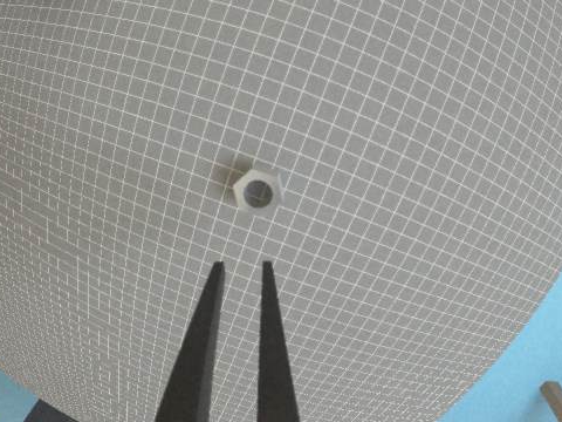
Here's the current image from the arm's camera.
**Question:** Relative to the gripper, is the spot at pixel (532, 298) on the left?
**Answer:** No

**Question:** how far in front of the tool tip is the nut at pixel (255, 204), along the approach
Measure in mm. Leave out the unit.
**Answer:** 45

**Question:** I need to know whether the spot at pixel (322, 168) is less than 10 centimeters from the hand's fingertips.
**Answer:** Yes

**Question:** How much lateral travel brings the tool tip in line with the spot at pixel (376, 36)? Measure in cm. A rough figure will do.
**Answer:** right 7

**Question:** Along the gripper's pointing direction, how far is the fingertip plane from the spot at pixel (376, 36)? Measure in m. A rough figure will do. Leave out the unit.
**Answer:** 0.07

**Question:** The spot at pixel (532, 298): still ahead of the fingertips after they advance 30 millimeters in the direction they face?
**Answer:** No

